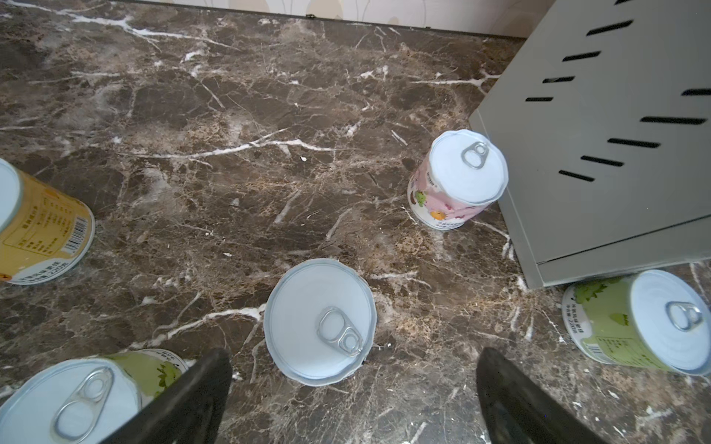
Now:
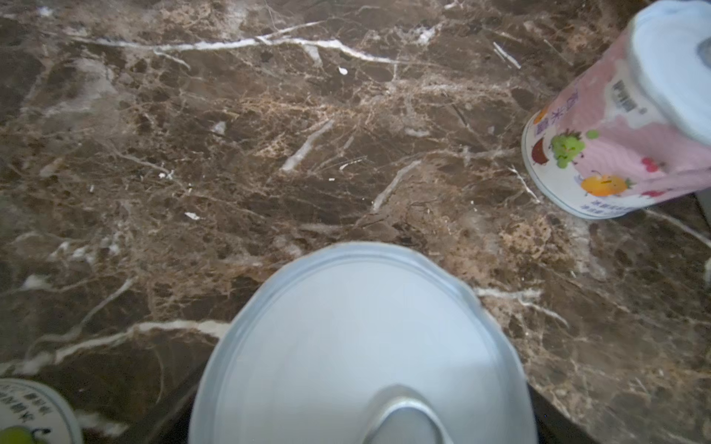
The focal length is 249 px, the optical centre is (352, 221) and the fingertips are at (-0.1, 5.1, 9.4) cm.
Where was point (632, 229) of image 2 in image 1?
[466, 233]
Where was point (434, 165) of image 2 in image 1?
[359, 210]
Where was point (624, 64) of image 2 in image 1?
[428, 164]
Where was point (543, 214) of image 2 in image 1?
[419, 230]
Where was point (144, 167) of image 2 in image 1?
[196, 230]
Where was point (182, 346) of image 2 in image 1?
[232, 322]
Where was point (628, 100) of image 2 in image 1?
[431, 181]
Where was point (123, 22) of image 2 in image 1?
[167, 141]
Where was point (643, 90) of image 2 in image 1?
[434, 178]
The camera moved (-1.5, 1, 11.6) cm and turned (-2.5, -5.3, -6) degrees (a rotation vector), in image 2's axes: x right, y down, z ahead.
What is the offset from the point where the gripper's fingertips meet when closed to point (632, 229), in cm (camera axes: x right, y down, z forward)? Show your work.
Match in image 1: (466, 233)
Lens distortion: small
With the camera's turn undone = (466, 233) rotated by (2.5, 5.3, 6) degrees = (493, 236)
Parallax in x = 493 - 632 = -139 px
Pixels from centre = 493 - 352 = 141 px
Depth = (focal length × move right - pixels from centre × move ahead) / parallax = (249 × (-1.5) - 141 × 11.6) / (-139) = (-373.5 - 1635.6) / (-139) = -2009.1 / (-139) = 14.5 cm
Right of the camera = (x - centre x) × depth / focal length = (632 - 352) × 14.5 / 249 = 16.3 cm
Down from the camera = (y - centre y) × depth / focal length = (229 - 221) × 14.5 / 249 = 0.5 cm
Offset = (right, down, depth) - fingertips = (16.3, 0.5, 14.5) - (-0.1, 5.1, 9.4) = (16.4, -4.6, 5.1) cm
Between the fingers? no
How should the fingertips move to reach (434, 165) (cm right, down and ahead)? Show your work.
Match in image 1: (359, 210)
Lens distortion: small
With the camera's turn undone = (359, 210) rotated by (2.5, 5.3, 6) degrees = (384, 201)
Parallax in x = 384 - 434 = -50 px
Pixels from centre = 384 - 352 = 32 px
Depth = (focal length × move right - pixels from centre × move ahead) / parallax = (249 × (-1.5) - 32 × 11.6) / (-50) = (-373.5 - 371.2) / (-50) = -744.7 / (-50) = 14.9 cm
Right of the camera ≈ 4.9 cm
Down from the camera ≈ -3.1 cm
Offset = (right, down, depth) - fingertips = (4.9, -3.1, 14.9) - (-0.1, 5.1, 9.4) = (5.0, -8.2, 5.5) cm
Between the fingers? no
